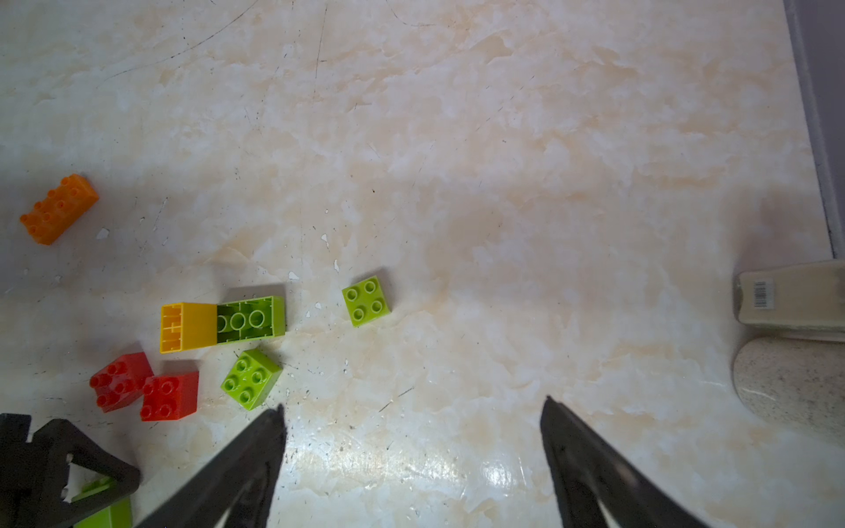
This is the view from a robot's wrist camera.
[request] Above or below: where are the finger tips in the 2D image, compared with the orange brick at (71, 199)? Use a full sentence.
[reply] The finger tips appear below the orange brick at (71, 199) in the 2D image.
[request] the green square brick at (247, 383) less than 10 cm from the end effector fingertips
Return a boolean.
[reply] false
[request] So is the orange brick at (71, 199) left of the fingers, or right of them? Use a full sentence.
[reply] Relative to the end effector, the orange brick at (71, 199) falls on the left.
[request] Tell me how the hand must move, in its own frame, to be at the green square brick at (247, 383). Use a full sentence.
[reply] Using the gripper's own axes, the move from the fingertips to the green square brick at (247, 383) is 13.6 cm to the left, 10.8 cm down and 10.8 cm forward.
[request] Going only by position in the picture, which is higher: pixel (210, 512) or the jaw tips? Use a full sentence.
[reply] In the picture, the jaw tips appear higher than pixel (210, 512).
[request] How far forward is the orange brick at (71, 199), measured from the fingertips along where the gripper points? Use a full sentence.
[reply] The forward distance from the fingertips along the tool axis to the orange brick at (71, 199) is 21.3 cm.
